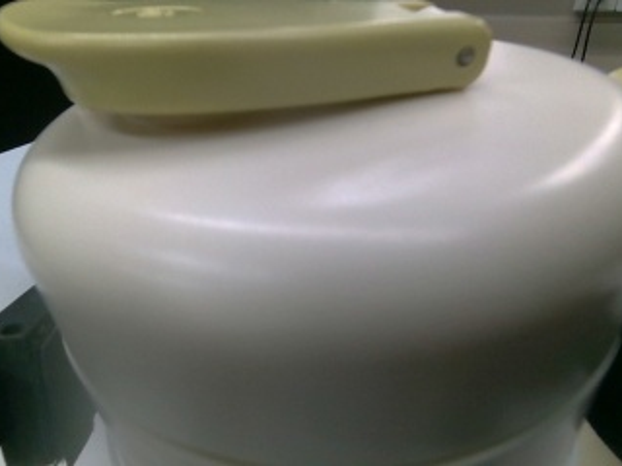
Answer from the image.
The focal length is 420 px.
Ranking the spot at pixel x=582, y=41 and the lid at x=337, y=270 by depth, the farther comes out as the spot at pixel x=582, y=41.
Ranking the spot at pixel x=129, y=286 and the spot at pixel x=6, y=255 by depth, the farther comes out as the spot at pixel x=6, y=255.
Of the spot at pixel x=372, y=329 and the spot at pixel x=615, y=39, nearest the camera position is the spot at pixel x=372, y=329.
